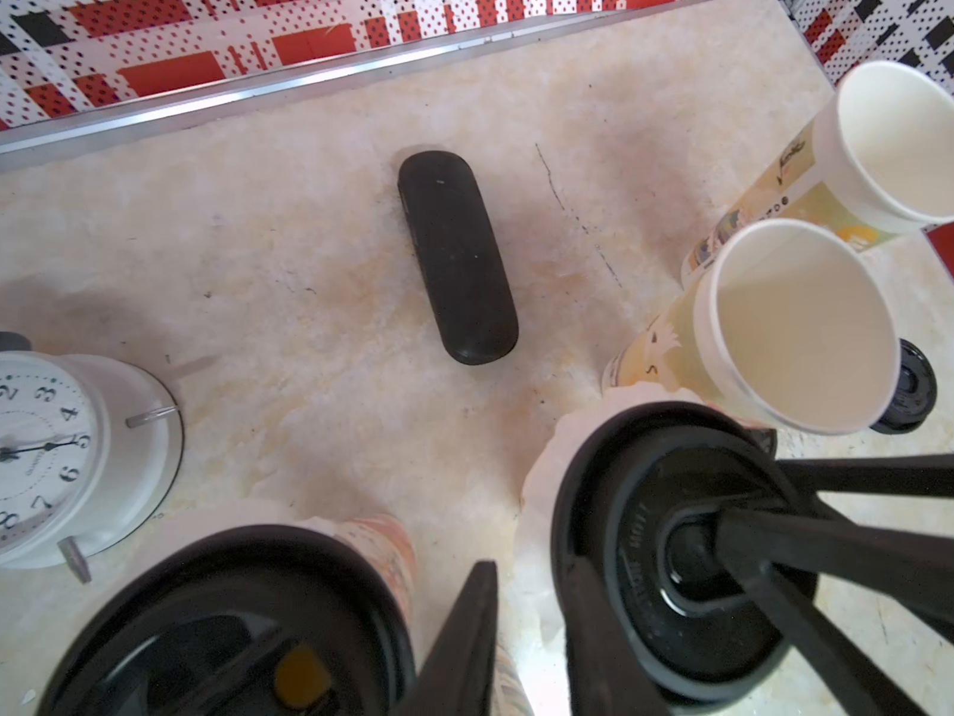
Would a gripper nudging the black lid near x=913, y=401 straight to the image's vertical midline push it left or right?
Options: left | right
left
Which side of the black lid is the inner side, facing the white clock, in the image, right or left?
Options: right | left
left
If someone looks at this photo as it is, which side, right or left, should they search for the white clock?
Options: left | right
left
